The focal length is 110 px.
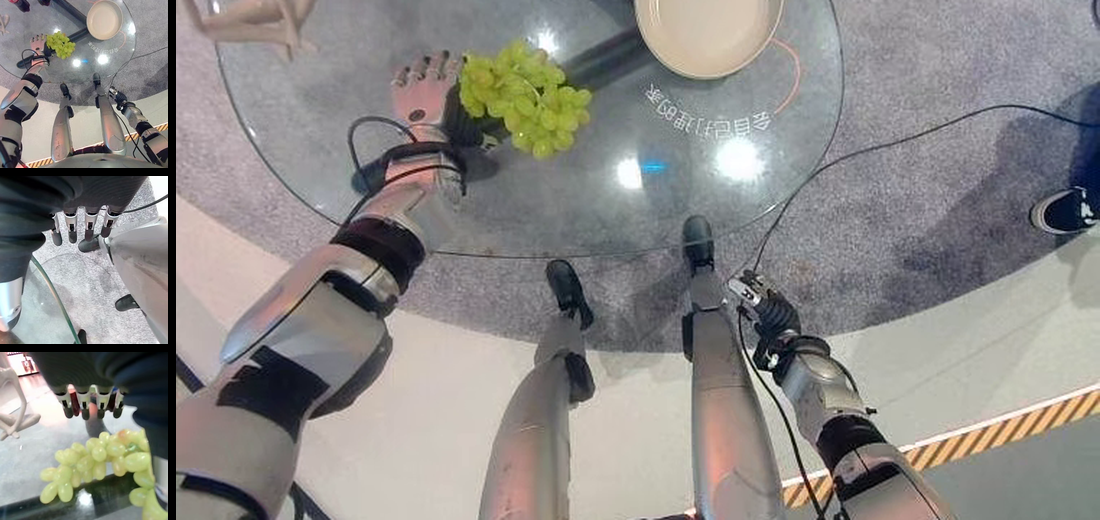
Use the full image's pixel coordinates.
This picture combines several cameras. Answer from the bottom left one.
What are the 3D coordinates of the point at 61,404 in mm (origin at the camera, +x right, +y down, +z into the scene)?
(-26, -38, 138)

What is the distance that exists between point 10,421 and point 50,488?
0.795 ft

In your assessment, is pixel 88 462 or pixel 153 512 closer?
pixel 153 512

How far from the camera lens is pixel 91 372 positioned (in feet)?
0.241

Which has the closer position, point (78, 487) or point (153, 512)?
point (153, 512)

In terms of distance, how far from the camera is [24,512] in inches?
5.81

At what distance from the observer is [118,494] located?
0.137 meters

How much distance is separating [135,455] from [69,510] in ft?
0.356

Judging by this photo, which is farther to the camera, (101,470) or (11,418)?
(11,418)

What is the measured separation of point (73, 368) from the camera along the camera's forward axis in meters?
0.073

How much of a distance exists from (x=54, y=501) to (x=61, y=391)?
14.0 centimetres

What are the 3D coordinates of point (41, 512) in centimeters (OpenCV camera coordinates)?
(-5.5, 10.0, 14.2)

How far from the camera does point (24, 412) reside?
309mm

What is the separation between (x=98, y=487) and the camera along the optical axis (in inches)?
5.83

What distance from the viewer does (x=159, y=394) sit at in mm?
40

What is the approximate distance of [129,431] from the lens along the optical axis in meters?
0.150

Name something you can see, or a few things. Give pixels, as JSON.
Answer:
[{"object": "grapes", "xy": [97, 460]}]
